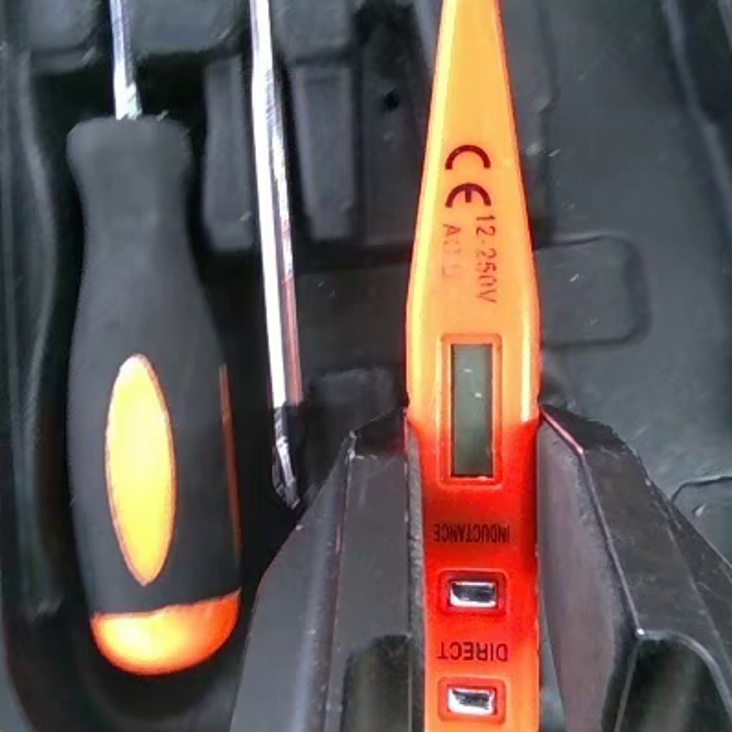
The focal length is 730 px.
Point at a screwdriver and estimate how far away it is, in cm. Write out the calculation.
Location: (153, 501)
Opposite edges: (76, 316), (208, 307)
Apparent size = √((208 − 76)² + (316 − 307)²) = 132 px
Real size ≈ 1.9 cm
Depth = focal length × real size ÷ apparent size = 730 × 1.9 ÷ 132 = 10.5 cm
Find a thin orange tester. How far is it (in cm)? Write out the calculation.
Location: (473, 319)
Opposite edges: (407, 351), (537, 351)
Apparent size = 537 − 407 = 130 px
Real size ≈ 1.6 cm
Depth = focal length × real size ÷ apparent size = 730 × 1.6 ÷ 130 = 9.0 cm
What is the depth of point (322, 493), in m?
0.08
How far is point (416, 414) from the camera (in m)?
0.09
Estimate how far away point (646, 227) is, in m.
0.13
